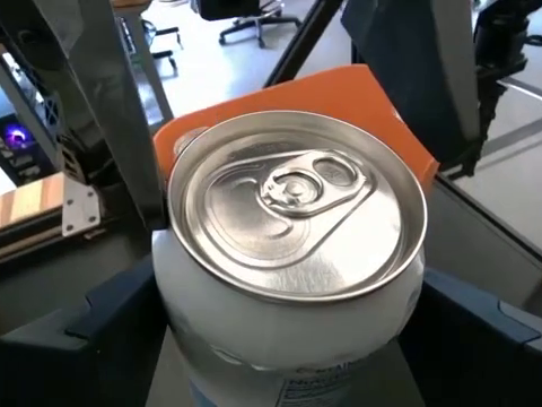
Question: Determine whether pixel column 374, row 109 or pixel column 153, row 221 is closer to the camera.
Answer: Pixel column 153, row 221

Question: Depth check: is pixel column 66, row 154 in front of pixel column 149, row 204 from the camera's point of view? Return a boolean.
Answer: False

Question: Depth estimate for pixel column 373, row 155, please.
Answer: 9.2 centimeters

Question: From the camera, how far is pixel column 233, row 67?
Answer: 263.1 centimeters

